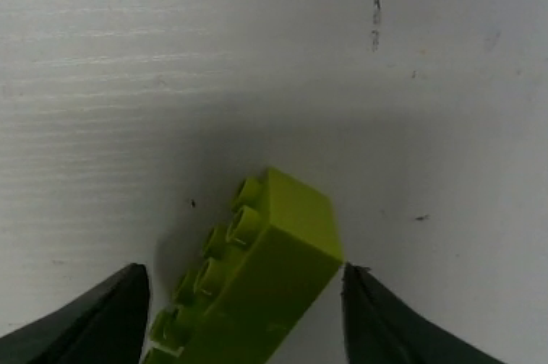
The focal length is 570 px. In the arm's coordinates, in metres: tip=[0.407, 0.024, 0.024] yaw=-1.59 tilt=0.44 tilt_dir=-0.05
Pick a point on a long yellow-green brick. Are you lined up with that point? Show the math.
Long yellow-green brick: at (240, 324)
Spot straight below the gripper: (245, 279)
Gap right in the picture ≈ 0.000 m
Gap up in the picture ≈ 0.000 m
Picture right, in the arm's axes = (cos(yaw), sin(yaw)) = (cos(-1.59), sin(-1.59)) = (-0.019, -1.000)
Picture up, in the arm's axes = (-sin(yaw), cos(yaw)) = (1.000, -0.019)
Move = gap right · picture right + gap up · picture up = 0.000 · (-0.019, -1.000) + 0.000 · (1.000, -0.019) = (0.000, 0.000) m
Target = tip + move = (0.407, 0.024) + (0.000, 0.000) = (0.407, 0.024) m
Length of the move = √(0.000² + 0.000²) = 0.000 m
Lined up (within 0.02 m)? 0.000 < 0.02, so yes
